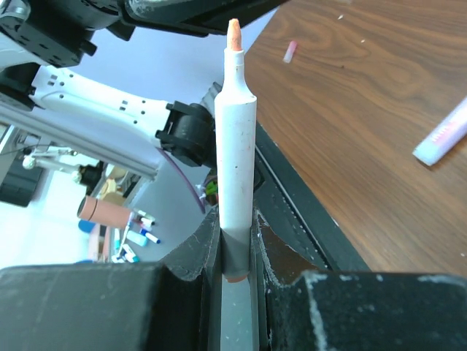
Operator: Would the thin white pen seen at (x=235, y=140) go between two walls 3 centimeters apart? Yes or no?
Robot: Yes
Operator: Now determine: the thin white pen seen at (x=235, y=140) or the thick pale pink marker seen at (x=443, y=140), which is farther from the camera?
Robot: the thick pale pink marker
